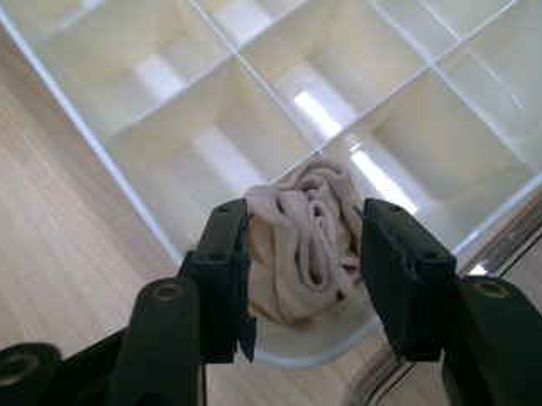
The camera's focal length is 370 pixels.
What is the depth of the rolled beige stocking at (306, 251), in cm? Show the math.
Real size ~ 6.0 cm
Edges: (302, 163), (310, 322)
Size in pixels = sqrt((310 - 302)**2 + (322 - 163)**2) = 159 px
Depth = focal length * real size / size in pixels = 370 * 6.0 / 159 = 14.0 cm
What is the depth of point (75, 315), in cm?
18.7
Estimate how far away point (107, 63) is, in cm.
19.7
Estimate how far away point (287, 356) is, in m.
0.112
